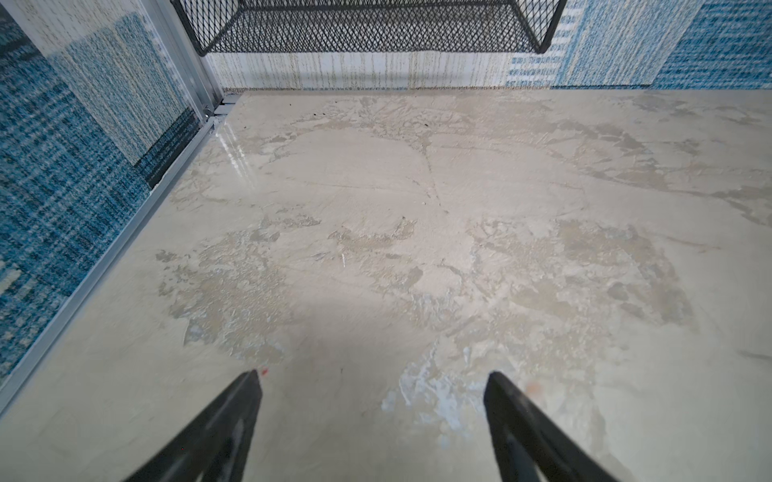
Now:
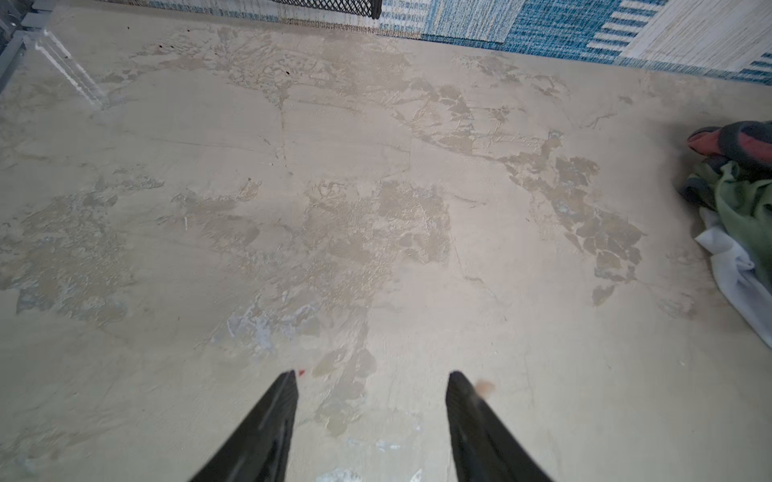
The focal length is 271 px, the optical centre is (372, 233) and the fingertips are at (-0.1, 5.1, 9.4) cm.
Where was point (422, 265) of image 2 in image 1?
[656, 327]
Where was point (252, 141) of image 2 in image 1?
[401, 182]
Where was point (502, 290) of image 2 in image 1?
out of view
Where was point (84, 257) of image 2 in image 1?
[247, 290]
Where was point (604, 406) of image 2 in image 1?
out of view
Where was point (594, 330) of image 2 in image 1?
out of view
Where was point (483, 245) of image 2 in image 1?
[748, 304]
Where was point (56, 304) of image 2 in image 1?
[219, 338]
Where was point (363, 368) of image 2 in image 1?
out of view
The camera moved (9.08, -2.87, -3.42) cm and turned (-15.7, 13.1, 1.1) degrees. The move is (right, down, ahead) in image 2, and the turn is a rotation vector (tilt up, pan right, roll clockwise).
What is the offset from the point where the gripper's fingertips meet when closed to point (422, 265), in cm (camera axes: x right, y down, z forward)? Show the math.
Match in image 1: (656, 327)
Lens distortion: small
Corrected for the turn = (656, 327) rotated by (15.7, -13.1, -1.1) degrees = (542, 236)
Disparity in x = 542 - 422 = 120 px
Pixels from centre = 542 - 372 = 170 px
Depth = (focal length * move right - pixels from centre * move ahead) / disparity = (271 * 9.08 - 170 * (-3.42)) / 120 = (2460.68 - (-581.4)) / 120 = 3042.08 / 120 = 25.4 cm
Right of the camera ~ 4.7 cm
Down from the camera ~ 2.8 cm
Offset = (right, down, depth) - fingertips = (4.7, 2.8, 25.4) - (-0.1, 5.1, 9.4) = (4.8, -2.3, 16.0) cm
Is that point where the fingertips would close? no
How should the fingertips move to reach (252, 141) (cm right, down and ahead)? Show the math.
Match in image 1: (401, 182)
Lens distortion: small
Corrected for the turn = (401, 182) rotated by (15.7, -13.1, -1.1) degrees = (336, 98)
Disparity in x = 336 - 252 = 84 px
Pixels from centre = 336 - 372 = -36 px
Depth = (focal length * move right - pixels from centre * move ahead) / disparity = (271 * 9.08 - (-36) * (-3.42)) / 84 = (2460.68 - 123.12) / 84 = 2337.56 / 84 = 27.8 cm
Right of the camera ~ -12.3 cm
Down from the camera ~ -8.9 cm
Offset = (right, down, depth) - fingertips = (-12.3, -8.9, 27.8) - (-0.1, 5.1, 9.4) = (-12.2, -14.0, 18.4) cm
Is that point where the fingertips would close? no
